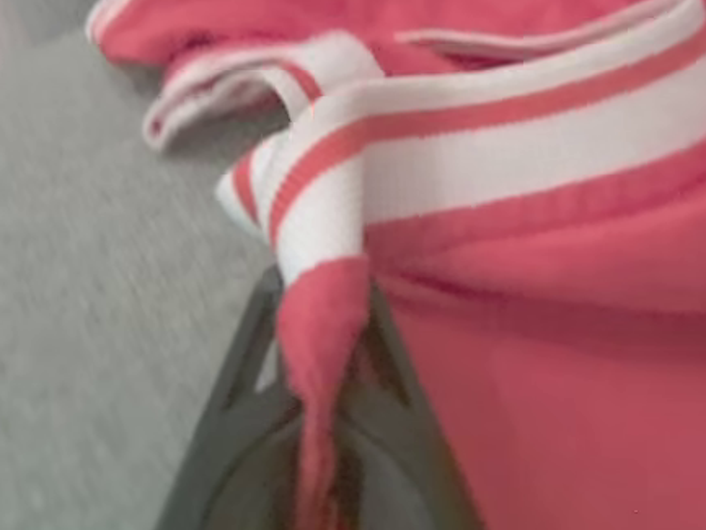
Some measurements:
**Quick one: depth of the spot at pixel (688,449)? Reply in plain English.**
Depth: 11.1 centimeters.

**how far away is the spot at pixel (688,261) from the camera in this shot
Reply in plain English.**
About 11.5 centimeters from the camera.

**What distance is the spot at pixel (628,116) from the camera at? Reply in plain English.**
Looks like 12.3 centimeters.

**I'd like to know the distance between the spot at pixel (467,281) and the spot at pixel (628,116). Reply in plain English.**
My estimate is 3.6 centimeters.

